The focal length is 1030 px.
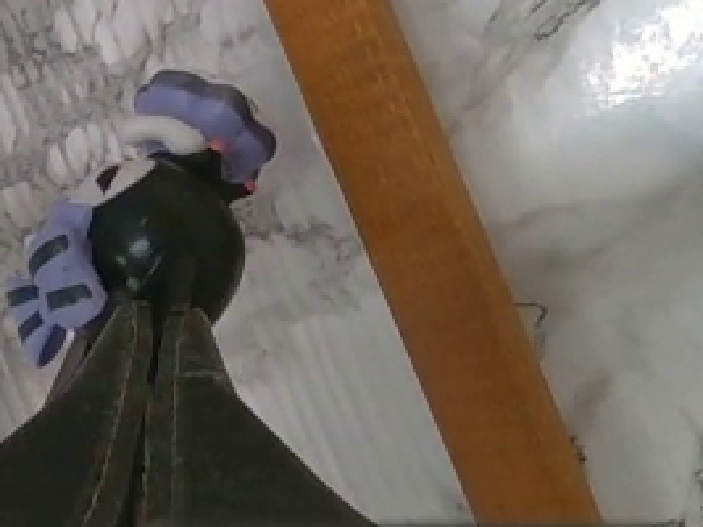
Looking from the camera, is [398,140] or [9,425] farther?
[9,425]

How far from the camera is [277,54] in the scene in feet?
0.712

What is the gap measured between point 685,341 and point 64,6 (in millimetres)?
158

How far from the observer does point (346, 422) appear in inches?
9.19

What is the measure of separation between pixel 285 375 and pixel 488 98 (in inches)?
3.19

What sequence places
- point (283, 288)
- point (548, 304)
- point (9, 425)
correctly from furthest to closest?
point (9, 425), point (283, 288), point (548, 304)

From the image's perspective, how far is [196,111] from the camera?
15.8 centimetres

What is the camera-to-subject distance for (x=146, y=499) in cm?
8.2

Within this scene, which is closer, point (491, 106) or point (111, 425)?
point (111, 425)

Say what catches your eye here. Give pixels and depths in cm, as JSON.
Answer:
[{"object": "tiny purple-and-navy plastic figurine", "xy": [206, 122], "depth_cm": 15.7}]

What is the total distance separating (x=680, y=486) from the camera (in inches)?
7.85

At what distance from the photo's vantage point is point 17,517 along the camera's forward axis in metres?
0.075

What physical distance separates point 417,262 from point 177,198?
53mm

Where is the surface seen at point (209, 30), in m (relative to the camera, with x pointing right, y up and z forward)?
(-0.032, 0.052, 0.225)

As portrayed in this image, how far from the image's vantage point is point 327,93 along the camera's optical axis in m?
0.186

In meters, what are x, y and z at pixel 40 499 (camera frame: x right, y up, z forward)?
(-0.025, -0.019, 0.080)

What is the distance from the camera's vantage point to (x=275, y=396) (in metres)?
0.242

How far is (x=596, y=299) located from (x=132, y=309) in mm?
94
